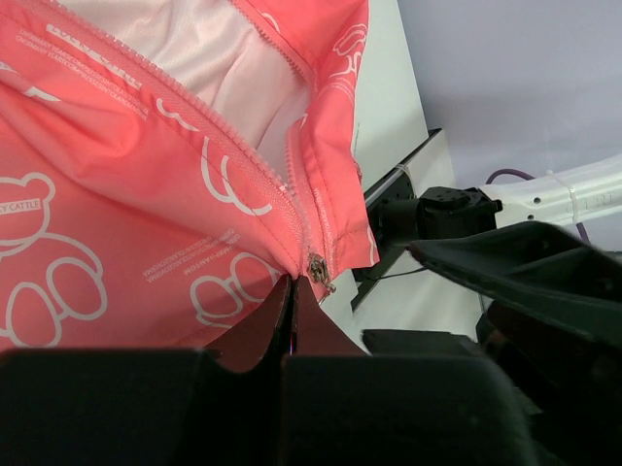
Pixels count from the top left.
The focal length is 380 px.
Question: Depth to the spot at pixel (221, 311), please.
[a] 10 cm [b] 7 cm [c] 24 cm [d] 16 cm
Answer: d

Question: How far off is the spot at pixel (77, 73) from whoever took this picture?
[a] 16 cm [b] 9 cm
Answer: a

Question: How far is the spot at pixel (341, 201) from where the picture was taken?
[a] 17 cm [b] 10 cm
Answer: a

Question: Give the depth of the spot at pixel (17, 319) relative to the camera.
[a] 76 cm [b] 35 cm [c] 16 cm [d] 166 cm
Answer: c

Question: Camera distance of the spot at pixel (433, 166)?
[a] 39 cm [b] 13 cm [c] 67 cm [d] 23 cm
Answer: c

